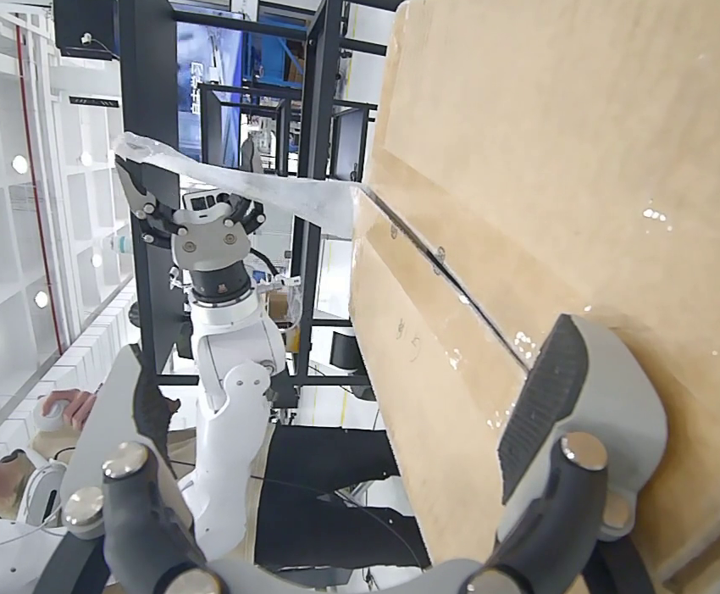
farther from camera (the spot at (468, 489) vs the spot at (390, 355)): the spot at (390, 355)
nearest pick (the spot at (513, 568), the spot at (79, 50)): the spot at (513, 568)
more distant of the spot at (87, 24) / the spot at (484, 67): the spot at (87, 24)
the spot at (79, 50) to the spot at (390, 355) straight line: 4475 millimeters
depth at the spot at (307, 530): 875 millimeters
